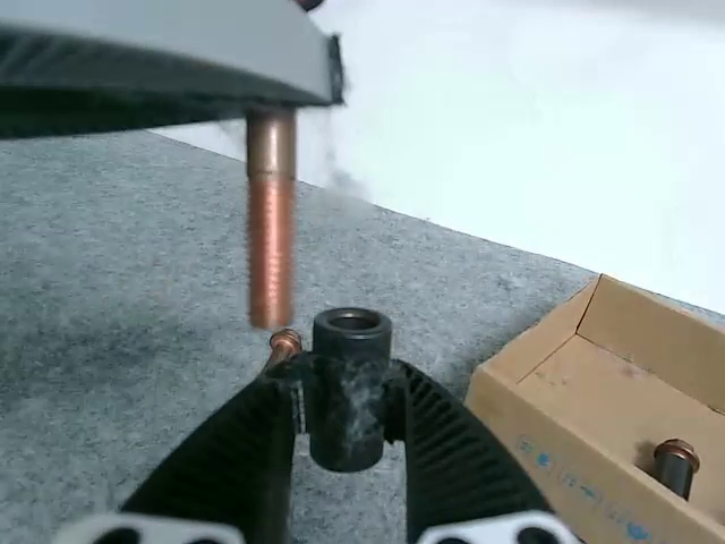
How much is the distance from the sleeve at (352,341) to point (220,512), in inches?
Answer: I'd say 1.6in.
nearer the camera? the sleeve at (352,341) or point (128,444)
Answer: I'd say the sleeve at (352,341).
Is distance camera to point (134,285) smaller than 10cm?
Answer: no
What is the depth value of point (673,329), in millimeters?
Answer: I'd say 322mm.
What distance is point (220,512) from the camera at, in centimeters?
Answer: Depth: 7.8cm.
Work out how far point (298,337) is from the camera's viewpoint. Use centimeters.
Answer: That's 32.0cm.
